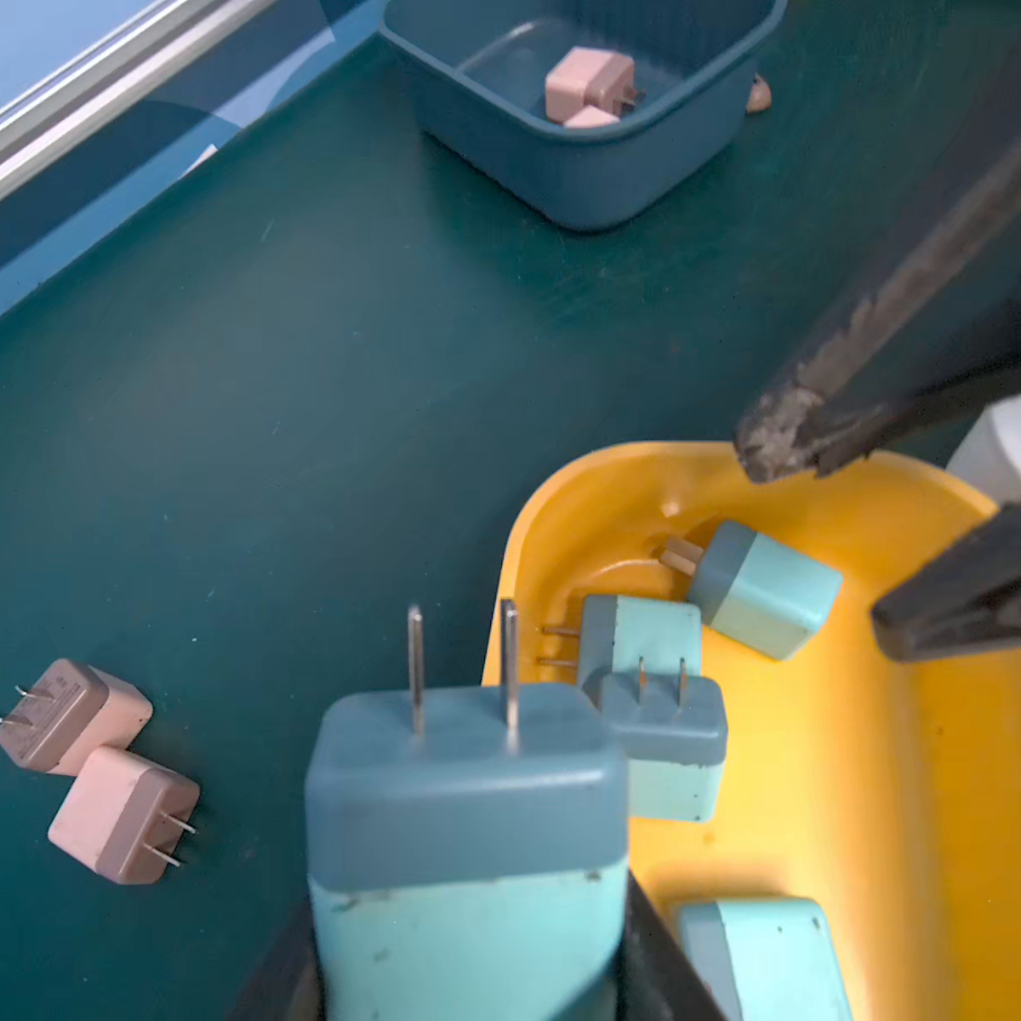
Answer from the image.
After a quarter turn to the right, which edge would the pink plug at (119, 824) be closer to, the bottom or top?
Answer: Top
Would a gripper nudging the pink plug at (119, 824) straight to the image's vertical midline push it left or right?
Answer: Right
